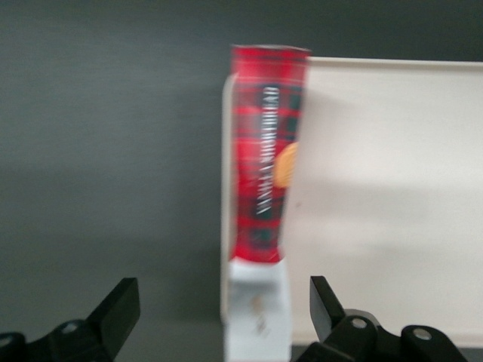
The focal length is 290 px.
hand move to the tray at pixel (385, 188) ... right by 14.7cm; up by 2.9cm; forward by 11.8cm
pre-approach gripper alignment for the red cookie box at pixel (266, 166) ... right by 2.4cm; up by 6.3cm
